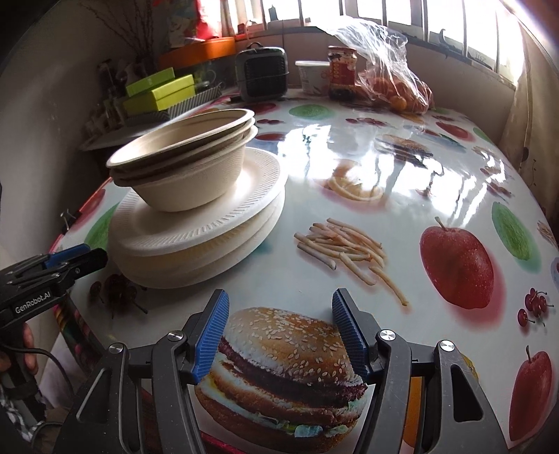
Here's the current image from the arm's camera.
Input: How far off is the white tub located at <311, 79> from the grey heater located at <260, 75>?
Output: The 3D distance between the grey heater located at <260, 75> and the white tub located at <311, 79> comes to 128mm.
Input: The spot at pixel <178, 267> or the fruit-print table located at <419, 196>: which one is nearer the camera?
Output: Between the spot at pixel <178, 267> and the fruit-print table located at <419, 196>, the lens is nearest to the spot at pixel <178, 267>.
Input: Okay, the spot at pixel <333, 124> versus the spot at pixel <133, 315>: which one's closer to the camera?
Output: For the spot at pixel <333, 124> versus the spot at pixel <133, 315>, closer to the camera is the spot at pixel <133, 315>.
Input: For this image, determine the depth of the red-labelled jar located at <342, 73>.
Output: The red-labelled jar located at <342, 73> has a depth from the camera of 348mm.
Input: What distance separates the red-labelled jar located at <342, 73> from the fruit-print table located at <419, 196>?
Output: Between the red-labelled jar located at <342, 73> and the fruit-print table located at <419, 196>, the distance is 353mm.
